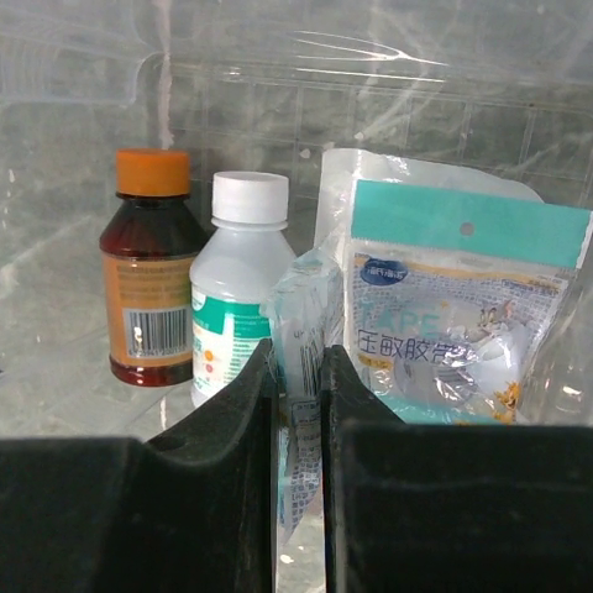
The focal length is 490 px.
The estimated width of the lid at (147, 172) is 1.8 cm.
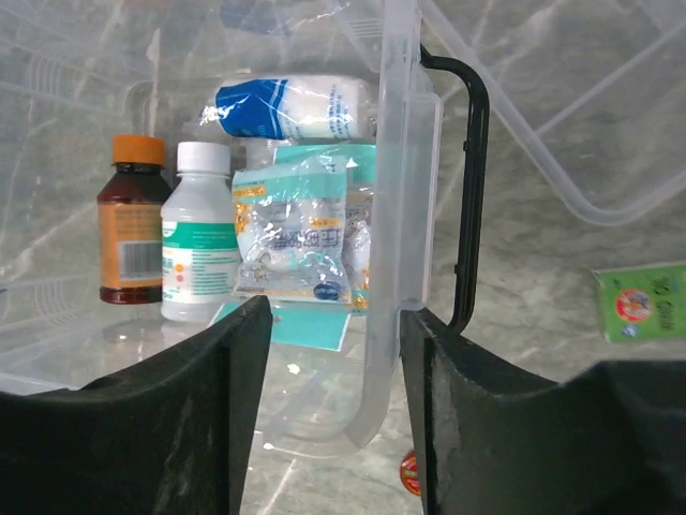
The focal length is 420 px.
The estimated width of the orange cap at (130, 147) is 1.6 cm.
